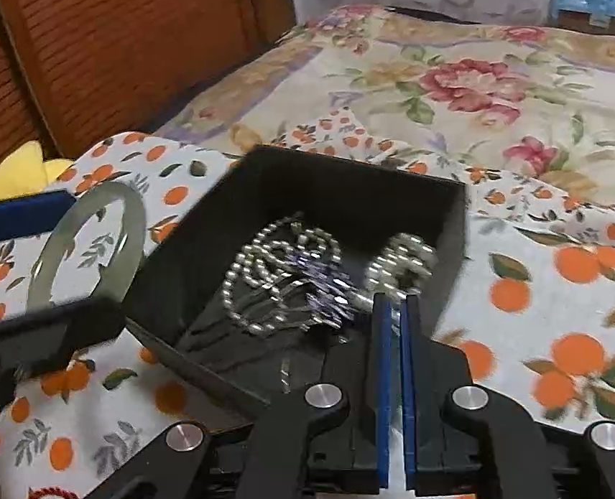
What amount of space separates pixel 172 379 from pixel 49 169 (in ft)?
1.910

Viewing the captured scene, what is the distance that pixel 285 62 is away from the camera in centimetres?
108.3

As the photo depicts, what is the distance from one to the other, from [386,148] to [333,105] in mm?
298

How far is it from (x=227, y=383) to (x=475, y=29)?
1.293m

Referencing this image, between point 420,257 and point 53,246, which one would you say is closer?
point 53,246

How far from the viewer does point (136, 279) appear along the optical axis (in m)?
0.205

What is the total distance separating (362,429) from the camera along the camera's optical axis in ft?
0.257

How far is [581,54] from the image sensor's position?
91.6 centimetres

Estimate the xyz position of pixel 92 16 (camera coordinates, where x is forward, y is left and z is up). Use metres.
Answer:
(0.804, 0.507, 0.486)

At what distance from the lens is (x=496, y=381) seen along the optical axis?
0.183m

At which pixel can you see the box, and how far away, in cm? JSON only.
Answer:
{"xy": [397, 197], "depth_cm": 21.9}

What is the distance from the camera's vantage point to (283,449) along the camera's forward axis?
0.236ft

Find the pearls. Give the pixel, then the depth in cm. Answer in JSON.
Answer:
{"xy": [268, 276], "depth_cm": 25.1}

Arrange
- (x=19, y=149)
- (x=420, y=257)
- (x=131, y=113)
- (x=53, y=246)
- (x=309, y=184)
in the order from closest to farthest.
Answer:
(x=53, y=246)
(x=420, y=257)
(x=309, y=184)
(x=19, y=149)
(x=131, y=113)

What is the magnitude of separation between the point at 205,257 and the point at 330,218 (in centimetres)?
7.5

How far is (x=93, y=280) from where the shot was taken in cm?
29.7

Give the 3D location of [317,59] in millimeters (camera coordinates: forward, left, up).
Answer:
(1092, -15, 495)

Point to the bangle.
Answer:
(59, 240)

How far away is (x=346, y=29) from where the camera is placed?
120.4 cm
